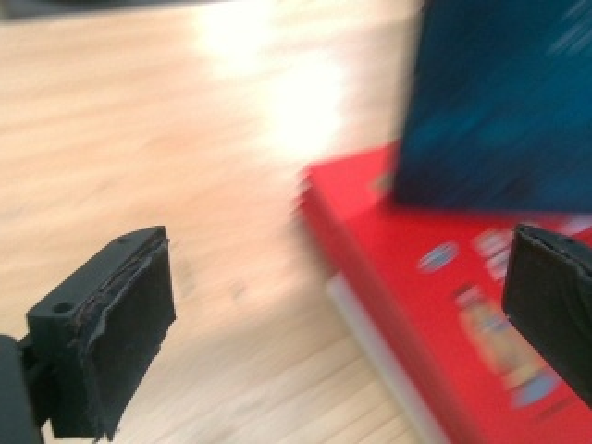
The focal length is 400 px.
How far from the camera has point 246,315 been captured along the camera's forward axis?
0.179 metres

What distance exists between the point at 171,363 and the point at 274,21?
1.050 feet

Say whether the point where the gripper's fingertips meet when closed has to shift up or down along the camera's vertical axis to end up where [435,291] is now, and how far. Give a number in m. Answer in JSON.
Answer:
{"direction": "down", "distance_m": 0.021}

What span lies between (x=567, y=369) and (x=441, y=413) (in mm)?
78

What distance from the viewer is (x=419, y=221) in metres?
0.187

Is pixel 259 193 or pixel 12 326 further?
pixel 259 193

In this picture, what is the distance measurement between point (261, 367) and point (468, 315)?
8.6 centimetres

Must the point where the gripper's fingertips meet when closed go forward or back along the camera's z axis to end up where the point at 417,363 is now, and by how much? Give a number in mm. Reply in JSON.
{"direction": "forward", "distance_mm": 39}

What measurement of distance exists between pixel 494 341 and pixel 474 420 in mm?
32

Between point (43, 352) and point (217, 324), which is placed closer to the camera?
point (43, 352)

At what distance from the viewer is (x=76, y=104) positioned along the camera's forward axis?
261 millimetres

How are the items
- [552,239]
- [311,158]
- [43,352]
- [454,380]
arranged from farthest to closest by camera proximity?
[311,158]
[454,380]
[552,239]
[43,352]

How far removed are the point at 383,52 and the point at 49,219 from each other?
290mm

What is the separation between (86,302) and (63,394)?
0.015 m

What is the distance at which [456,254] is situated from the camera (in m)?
0.177

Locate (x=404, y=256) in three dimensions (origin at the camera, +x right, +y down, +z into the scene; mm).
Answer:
(47, 15, 174)

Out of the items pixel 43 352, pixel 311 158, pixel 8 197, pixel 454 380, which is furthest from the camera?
pixel 311 158

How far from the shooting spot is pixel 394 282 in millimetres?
166

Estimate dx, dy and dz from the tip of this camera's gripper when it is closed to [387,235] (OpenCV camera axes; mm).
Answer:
(32, -1, 67)

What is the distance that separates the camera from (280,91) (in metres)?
0.295

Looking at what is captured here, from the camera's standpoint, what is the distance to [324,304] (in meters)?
0.187

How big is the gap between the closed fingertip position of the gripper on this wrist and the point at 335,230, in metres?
0.074

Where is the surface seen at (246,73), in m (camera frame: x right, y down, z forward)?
(-0.037, -0.114, 0.307)

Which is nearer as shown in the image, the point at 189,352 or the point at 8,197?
the point at 189,352

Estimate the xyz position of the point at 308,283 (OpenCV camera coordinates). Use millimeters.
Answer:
(6, 30, 193)

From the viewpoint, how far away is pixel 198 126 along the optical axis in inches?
10.20

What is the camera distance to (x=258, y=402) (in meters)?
0.156
